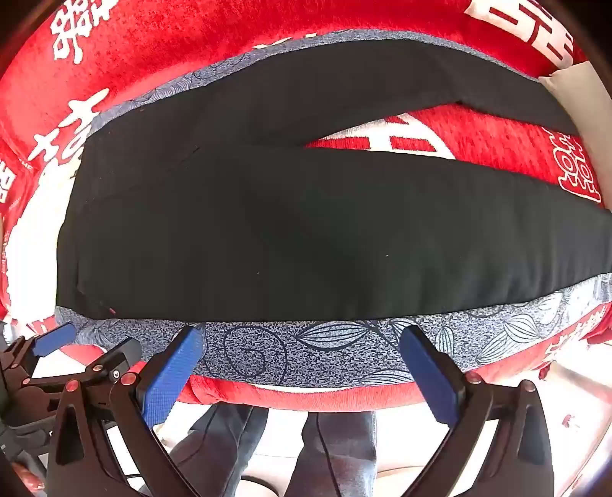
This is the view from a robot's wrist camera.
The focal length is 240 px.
distance from camera to the spot at x=129, y=306 (cm) = 17.1
sensor-to-spot at x=248, y=193 distance (cm) = 15.9
the spot at x=435, y=203 distance from lens (cm) = 14.3
the spot at x=393, y=380 depth (cm) = 14.7
the spot at x=305, y=265 z-depth (cm) = 15.4
straight-line distance the spot at x=435, y=203 to the spot at x=129, y=306 (cm) = 26.9
the spot at x=219, y=334 camera distance (cm) = 16.3
